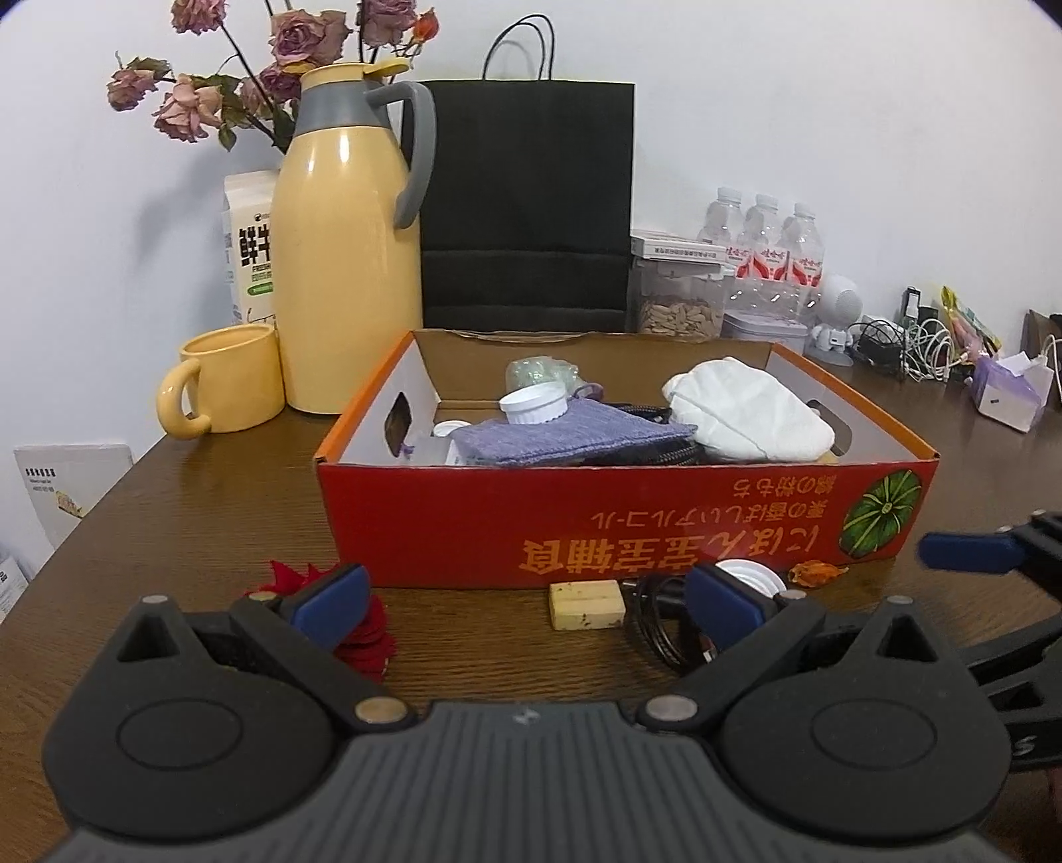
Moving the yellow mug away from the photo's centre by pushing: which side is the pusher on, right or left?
Right.
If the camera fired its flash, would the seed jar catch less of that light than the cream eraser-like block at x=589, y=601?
Yes.
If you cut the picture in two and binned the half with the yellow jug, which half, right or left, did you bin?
Left.
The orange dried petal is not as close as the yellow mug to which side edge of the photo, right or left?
Left.
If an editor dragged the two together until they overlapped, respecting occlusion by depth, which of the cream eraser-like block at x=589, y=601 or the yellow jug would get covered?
The yellow jug.
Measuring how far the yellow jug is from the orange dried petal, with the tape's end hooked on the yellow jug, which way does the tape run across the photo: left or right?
Right.
